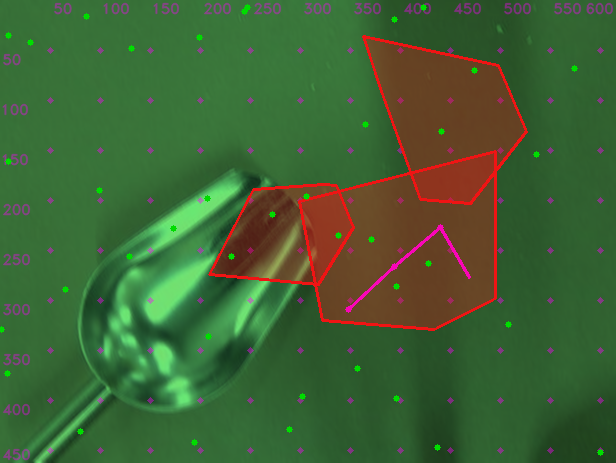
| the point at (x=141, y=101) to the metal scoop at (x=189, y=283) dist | 115 millimetres. |
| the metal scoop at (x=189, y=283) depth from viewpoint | 356 millimetres. |
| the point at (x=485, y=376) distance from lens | 390 millimetres. |
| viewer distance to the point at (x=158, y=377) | 351 millimetres. |
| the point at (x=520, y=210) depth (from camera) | 386 millimetres. |
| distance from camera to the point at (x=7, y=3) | 374 millimetres. |
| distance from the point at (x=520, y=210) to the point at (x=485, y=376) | 104 millimetres. |
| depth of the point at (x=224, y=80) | 379 millimetres. |
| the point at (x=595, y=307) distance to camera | 390 millimetres. |
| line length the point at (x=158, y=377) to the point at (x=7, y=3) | 242 millimetres. |
